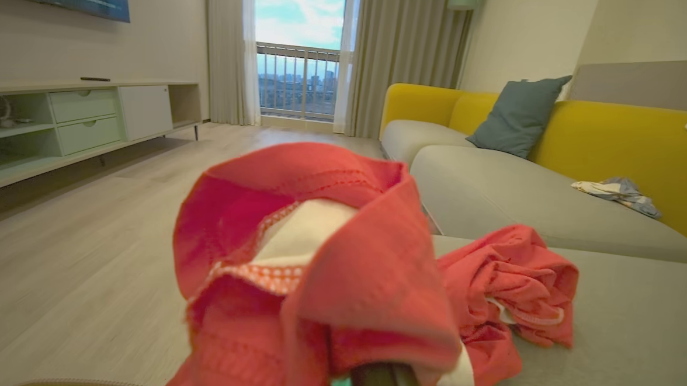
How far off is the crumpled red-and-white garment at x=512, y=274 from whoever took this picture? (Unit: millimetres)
Around 285 mm.
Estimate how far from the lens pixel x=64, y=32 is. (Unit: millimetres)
1515 mm.
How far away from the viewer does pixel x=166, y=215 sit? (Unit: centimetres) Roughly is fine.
About 125 cm from the camera.
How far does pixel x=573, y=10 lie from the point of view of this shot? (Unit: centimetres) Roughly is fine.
It's about 180 cm away.
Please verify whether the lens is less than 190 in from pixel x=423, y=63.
yes
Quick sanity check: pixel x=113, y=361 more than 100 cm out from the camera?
no
